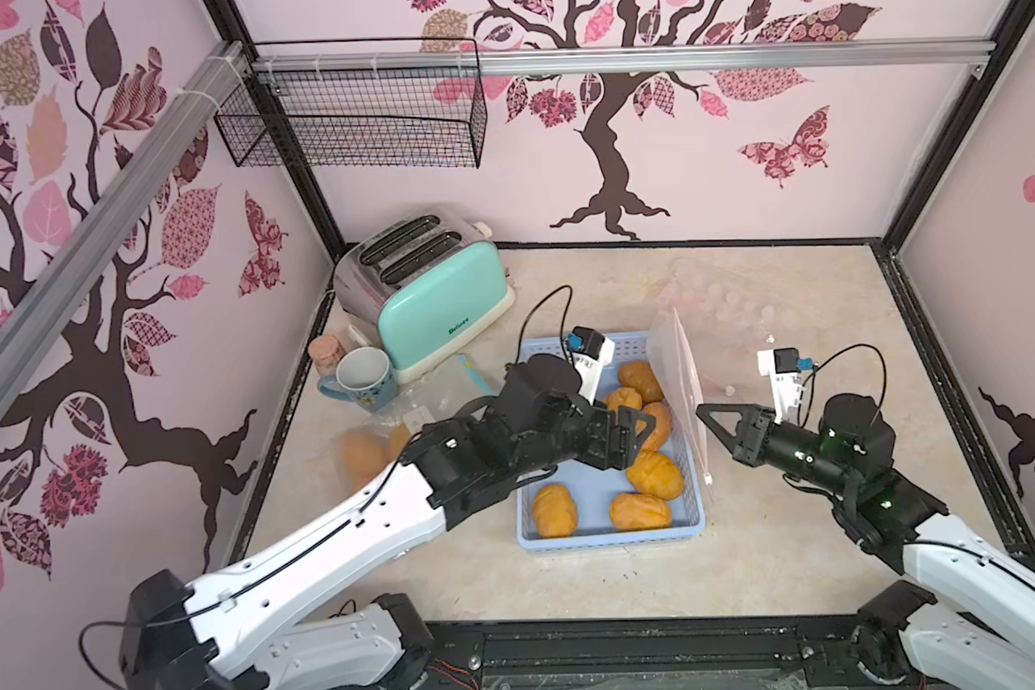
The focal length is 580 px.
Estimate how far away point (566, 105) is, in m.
1.040
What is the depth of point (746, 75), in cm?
100.6
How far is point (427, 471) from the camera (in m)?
0.499
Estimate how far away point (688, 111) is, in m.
1.056
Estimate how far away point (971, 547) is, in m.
0.542
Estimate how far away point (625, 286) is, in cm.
116.6
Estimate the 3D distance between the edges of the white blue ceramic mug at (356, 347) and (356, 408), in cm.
9.7
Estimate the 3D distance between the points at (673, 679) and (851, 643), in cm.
23.6
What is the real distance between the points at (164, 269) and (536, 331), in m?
0.571
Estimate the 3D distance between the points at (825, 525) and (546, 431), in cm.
54.1
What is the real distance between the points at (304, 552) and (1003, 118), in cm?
114.8
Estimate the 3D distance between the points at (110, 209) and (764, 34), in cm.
92.7
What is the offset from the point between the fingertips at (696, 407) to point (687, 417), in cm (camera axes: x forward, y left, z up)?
-0.1, 1.3, -1.2
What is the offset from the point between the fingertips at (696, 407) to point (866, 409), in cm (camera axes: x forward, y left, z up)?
-14.5, -15.3, 2.4
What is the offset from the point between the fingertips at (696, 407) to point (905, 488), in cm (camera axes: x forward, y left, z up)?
-14.1, -19.6, -5.9
